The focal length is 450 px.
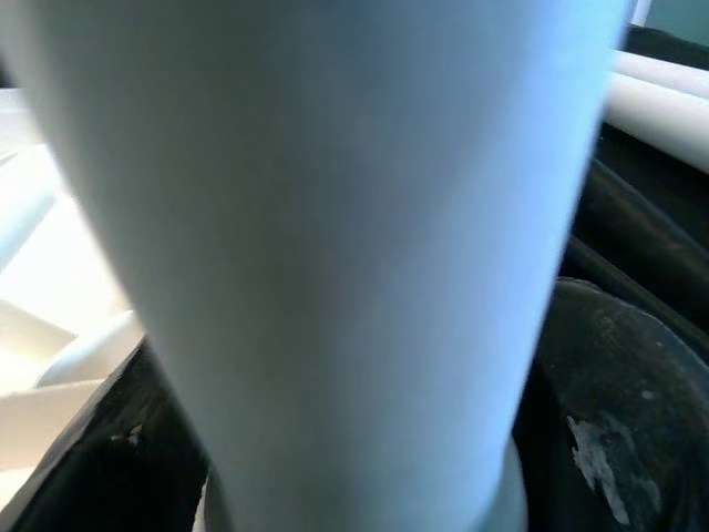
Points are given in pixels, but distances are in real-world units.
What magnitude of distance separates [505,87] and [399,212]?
0.82 inches

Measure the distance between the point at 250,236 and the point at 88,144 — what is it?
3.3 centimetres

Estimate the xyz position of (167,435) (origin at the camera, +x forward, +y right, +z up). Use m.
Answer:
(0.061, -0.026, -0.024)

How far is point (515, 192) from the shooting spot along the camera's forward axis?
6.2 cm

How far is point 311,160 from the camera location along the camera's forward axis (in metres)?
0.05

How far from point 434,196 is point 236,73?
0.03 metres

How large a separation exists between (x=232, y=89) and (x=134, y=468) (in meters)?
0.05

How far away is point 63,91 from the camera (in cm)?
6.4

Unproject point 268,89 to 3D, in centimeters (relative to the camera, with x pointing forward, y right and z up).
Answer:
(4.9, -1.0, 1.9)

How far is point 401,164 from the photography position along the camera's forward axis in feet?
0.17

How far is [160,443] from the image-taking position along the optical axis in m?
0.06

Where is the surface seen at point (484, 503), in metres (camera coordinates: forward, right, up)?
(0.060, 0.018, -0.033)

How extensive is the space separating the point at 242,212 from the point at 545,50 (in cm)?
4.7

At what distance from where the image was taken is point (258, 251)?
0.181 feet

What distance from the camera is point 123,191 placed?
0.06 meters

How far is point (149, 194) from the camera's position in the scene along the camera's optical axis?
5.9 centimetres

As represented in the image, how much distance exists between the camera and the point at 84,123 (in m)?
0.06
